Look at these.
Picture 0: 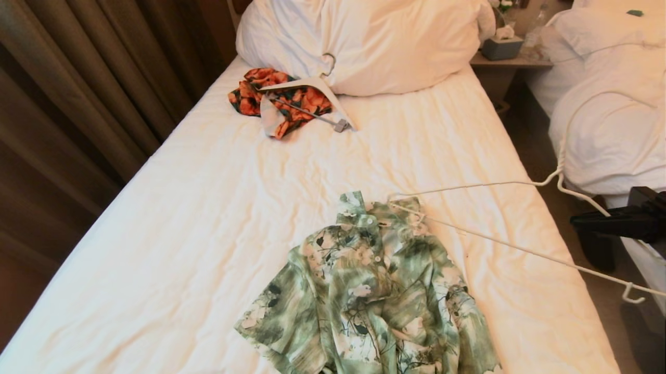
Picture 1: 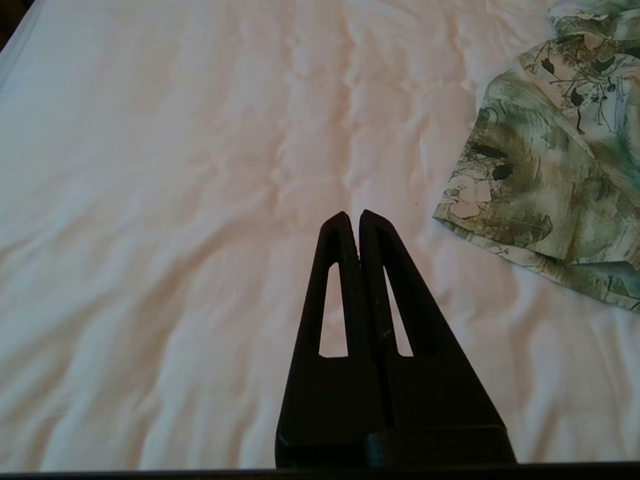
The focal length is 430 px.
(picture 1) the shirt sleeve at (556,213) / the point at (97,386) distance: 362 millimetres
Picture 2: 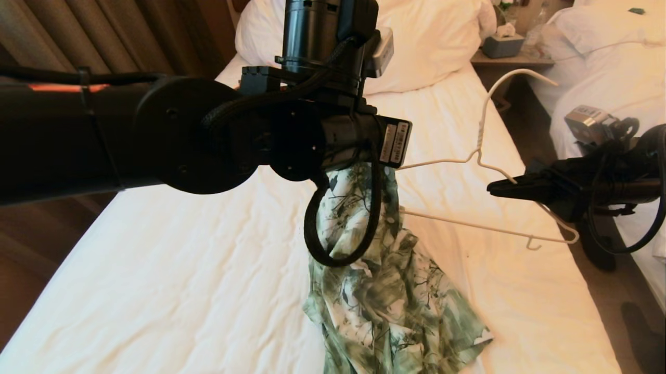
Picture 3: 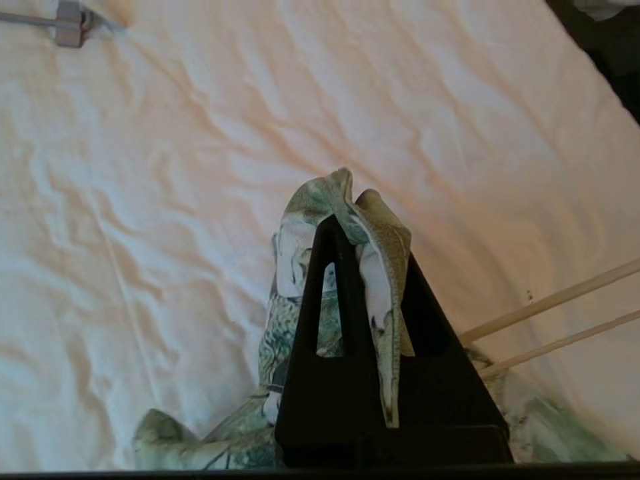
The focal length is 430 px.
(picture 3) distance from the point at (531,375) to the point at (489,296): 80 millimetres
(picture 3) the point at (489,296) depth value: 422 millimetres
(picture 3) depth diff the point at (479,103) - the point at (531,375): 102 millimetres
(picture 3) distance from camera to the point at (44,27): 493 millimetres
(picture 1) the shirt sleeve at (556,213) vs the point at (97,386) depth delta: 70 millimetres
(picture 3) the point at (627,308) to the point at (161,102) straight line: 526 millimetres
